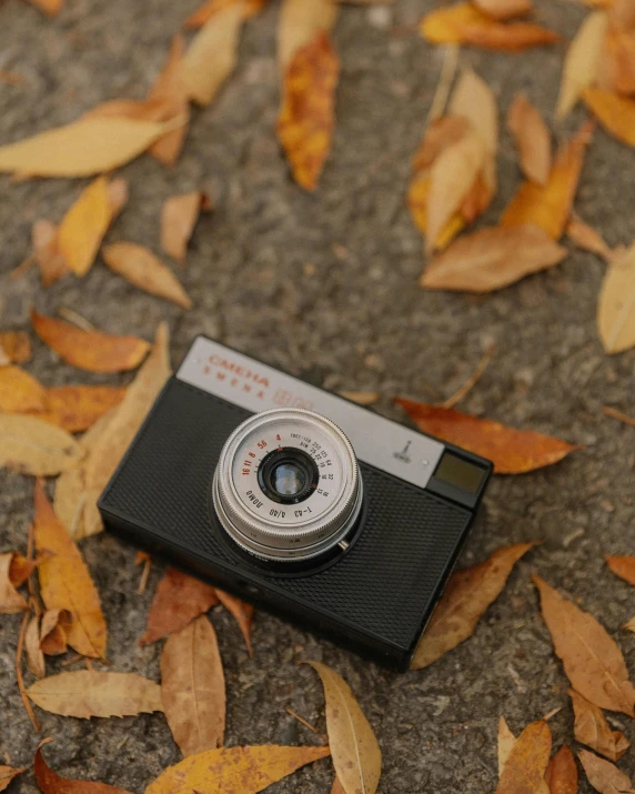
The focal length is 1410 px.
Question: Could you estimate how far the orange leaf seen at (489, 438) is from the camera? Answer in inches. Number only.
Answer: 18

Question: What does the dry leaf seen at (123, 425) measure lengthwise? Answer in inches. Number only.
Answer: 3

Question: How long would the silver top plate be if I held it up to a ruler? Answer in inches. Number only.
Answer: 3

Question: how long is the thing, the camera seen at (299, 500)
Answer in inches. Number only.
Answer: 4

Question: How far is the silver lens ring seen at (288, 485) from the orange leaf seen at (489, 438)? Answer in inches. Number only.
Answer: 3

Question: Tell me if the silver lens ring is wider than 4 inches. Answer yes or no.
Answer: no

